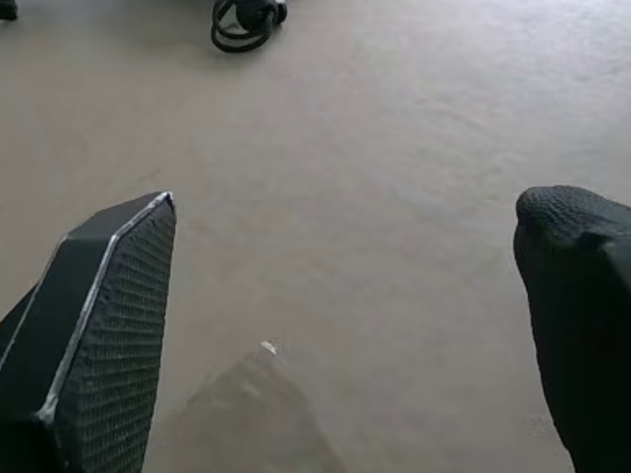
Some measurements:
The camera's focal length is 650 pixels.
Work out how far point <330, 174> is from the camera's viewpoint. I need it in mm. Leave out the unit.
194
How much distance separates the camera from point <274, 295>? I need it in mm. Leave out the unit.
167
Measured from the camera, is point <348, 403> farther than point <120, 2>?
No.
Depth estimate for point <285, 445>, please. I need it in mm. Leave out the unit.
140
